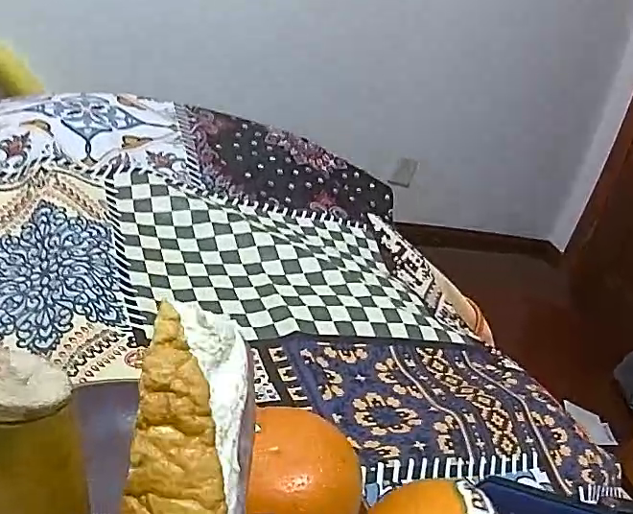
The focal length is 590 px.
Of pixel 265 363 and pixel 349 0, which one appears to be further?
pixel 349 0

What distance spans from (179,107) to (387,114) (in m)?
1.164

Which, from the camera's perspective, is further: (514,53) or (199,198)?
(514,53)

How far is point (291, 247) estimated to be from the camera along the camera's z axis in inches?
18.25

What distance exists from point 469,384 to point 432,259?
159.1 centimetres

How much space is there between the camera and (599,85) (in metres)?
1.963

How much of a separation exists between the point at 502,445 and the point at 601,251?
1975mm

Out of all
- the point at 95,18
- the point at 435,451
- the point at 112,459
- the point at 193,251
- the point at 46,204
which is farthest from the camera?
the point at 95,18

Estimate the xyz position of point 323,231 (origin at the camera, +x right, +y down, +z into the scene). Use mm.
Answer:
(7, -24, 557)

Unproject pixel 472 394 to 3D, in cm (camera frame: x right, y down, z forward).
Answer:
(10.5, 8.6, 37.5)

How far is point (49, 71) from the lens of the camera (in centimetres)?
121.9

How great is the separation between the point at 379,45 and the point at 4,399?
157.5 centimetres

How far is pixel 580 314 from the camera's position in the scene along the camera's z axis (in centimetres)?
204.9

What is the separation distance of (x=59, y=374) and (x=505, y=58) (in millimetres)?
1863

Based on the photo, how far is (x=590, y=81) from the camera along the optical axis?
6.361 feet

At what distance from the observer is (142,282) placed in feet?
1.262

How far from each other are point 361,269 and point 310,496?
31.6cm

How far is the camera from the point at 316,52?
58.61 inches

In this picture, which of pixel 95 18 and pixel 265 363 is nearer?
pixel 265 363

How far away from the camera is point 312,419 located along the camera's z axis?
0.753 feet

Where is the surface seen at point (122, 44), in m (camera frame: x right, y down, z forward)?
(-0.419, -0.512, 1.265)

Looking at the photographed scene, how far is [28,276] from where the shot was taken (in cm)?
35.1

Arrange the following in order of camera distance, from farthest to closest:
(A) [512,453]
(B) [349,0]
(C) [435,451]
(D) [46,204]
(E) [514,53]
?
(E) [514,53], (B) [349,0], (D) [46,204], (A) [512,453], (C) [435,451]
